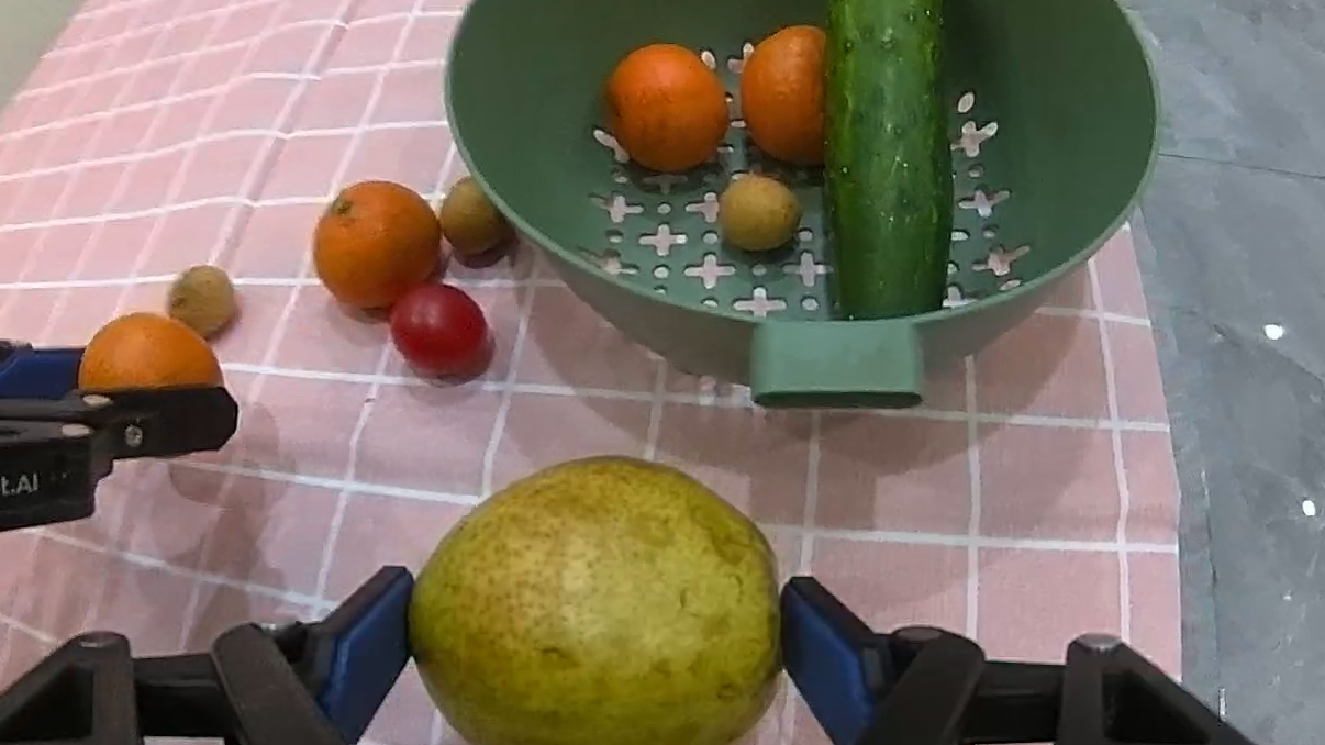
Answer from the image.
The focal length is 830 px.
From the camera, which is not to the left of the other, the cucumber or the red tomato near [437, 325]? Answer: The cucumber.
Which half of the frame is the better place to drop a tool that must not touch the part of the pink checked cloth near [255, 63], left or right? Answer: Right.
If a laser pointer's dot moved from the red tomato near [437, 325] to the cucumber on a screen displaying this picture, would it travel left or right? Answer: Right.
